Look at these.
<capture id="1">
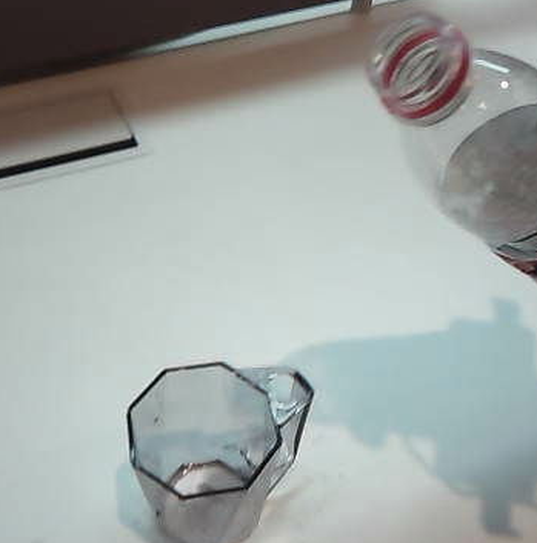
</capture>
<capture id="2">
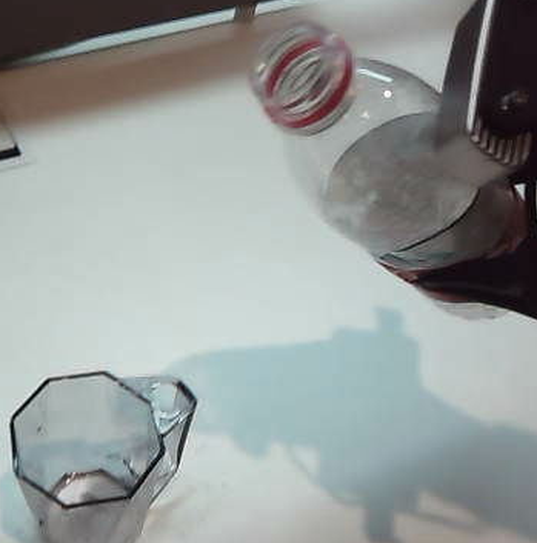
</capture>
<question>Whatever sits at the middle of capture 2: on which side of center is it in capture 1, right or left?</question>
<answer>Right</answer>
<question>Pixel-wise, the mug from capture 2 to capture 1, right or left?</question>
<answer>Right</answer>
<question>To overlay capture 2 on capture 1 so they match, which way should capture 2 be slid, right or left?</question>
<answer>Right</answer>
